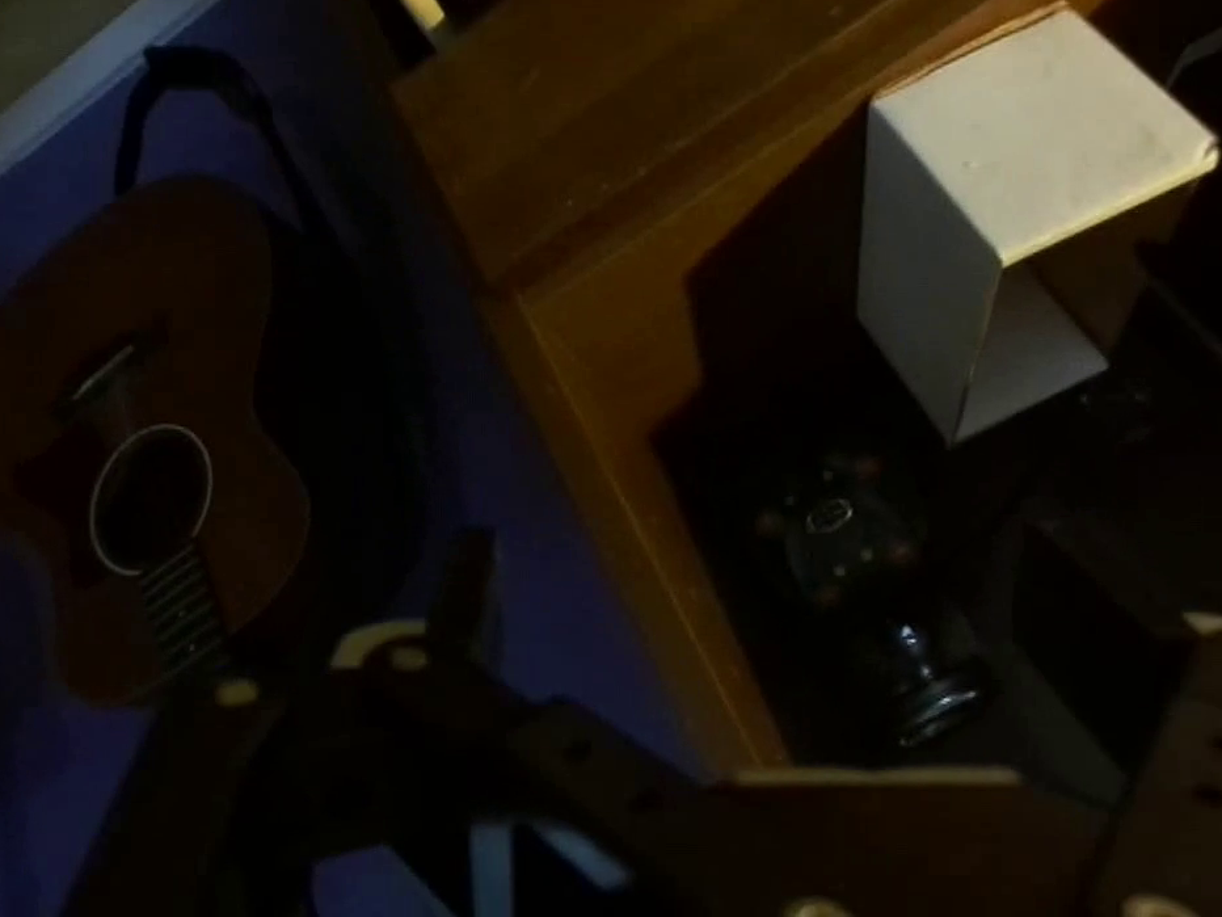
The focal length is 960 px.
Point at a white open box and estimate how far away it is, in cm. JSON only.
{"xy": [1037, 144], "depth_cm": 32.9}
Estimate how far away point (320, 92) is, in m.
1.095
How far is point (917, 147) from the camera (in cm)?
33.9
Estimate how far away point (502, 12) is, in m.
0.411
